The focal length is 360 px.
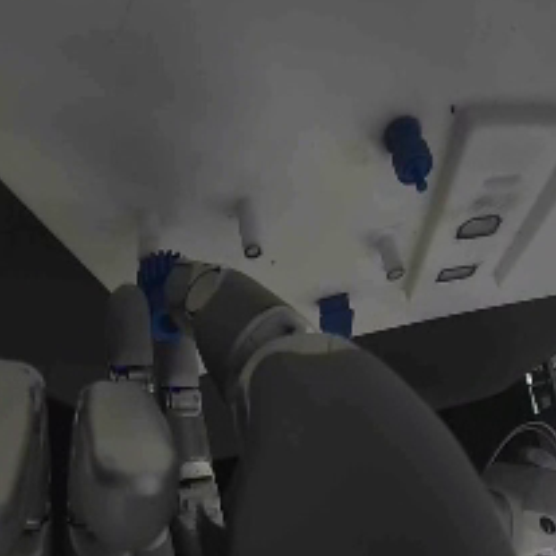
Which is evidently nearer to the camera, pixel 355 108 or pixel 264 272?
pixel 355 108

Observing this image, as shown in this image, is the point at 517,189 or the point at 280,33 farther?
the point at 517,189

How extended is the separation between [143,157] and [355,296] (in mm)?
149

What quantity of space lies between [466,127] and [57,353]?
0.811 ft

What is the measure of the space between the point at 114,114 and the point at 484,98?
0.12 meters

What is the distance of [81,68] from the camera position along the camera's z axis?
9.0 centimetres

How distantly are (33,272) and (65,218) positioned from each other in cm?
4.5

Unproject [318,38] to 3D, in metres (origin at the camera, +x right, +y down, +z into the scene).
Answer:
(0.012, -0.056, 0.101)

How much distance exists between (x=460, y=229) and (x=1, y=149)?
0.629ft

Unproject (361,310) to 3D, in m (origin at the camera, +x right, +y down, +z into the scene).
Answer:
(0.056, 0.016, 0.243)

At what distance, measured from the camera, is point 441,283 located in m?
0.21

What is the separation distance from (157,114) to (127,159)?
0.060 feet

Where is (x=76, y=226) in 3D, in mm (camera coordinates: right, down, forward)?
(-79, -20, 133)

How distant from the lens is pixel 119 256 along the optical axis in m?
0.15

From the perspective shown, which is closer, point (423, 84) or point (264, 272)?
point (423, 84)

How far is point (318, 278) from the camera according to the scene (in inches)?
7.98

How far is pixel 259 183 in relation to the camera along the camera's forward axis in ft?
0.46

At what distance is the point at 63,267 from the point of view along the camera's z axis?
0.16 m

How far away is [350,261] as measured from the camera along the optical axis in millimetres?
195

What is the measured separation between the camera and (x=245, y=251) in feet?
0.47

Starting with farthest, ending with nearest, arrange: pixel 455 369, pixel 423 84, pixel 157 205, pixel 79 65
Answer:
pixel 455 369, pixel 157 205, pixel 423 84, pixel 79 65

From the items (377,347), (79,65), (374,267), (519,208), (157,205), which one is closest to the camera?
(79,65)

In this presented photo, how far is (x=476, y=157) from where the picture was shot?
13.4 centimetres
